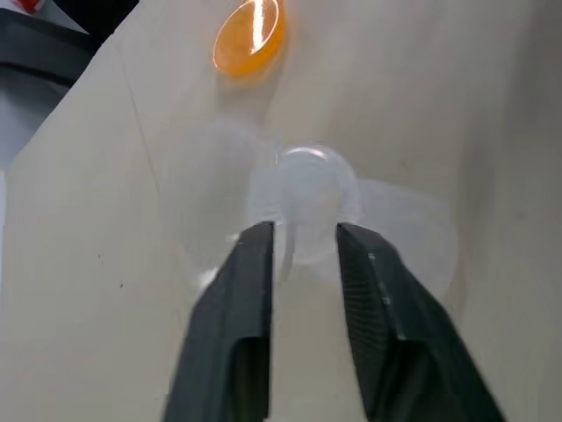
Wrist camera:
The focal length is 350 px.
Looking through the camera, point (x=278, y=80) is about 317 mm away.
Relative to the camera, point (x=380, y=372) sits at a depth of 65 mm.
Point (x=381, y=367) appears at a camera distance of 64 mm.
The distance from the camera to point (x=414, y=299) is 65 mm.
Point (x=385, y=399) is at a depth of 67 mm.
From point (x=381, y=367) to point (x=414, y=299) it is 14 mm.
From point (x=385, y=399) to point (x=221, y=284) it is 39 mm.
